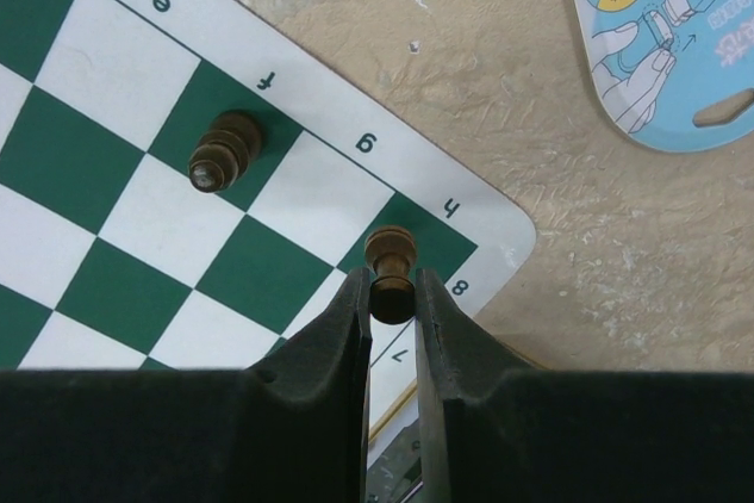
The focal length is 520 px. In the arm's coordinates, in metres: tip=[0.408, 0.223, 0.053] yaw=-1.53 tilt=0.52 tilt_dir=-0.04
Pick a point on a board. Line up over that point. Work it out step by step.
Board: at (72, 53)
Spot straight below the gripper: (392, 259)
Offset right in the picture ≈ -0.095 m
Offset up in the picture ≈ 0.062 m
Picture right, in the arm's axes = (cos(yaw), sin(yaw)) = (cos(-1.53), sin(-1.53)) = (0.041, -0.999)
Picture up, in the arm's axes = (-sin(yaw), cos(yaw)) = (0.999, 0.041)
Move = offset right × picture right + offset up × picture up = -0.095 × (0.041, -0.999) + 0.062 × (0.999, 0.041) = (0.058, 0.097) m
New position = tip + move = (0.408, 0.223) + (0.058, 0.097) = (0.466, 0.320) m
Distance to move = √(0.058² + 0.097²) = 0.113 m
Lined up to begin with (within 0.02 m)? 0.113 ≥ 0.02, so no
